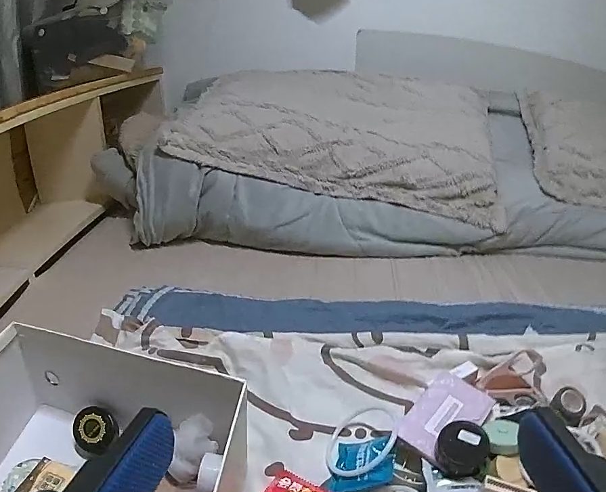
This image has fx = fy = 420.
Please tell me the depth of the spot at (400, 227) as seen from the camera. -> 0.764 meters
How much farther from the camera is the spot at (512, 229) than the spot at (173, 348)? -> 0.332 meters
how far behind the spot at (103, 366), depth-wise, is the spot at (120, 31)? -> 0.408 meters
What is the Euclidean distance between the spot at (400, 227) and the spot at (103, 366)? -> 0.579 meters
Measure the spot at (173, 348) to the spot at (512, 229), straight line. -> 0.667 meters
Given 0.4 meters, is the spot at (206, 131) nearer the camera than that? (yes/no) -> No
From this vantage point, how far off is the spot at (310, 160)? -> 0.771 meters
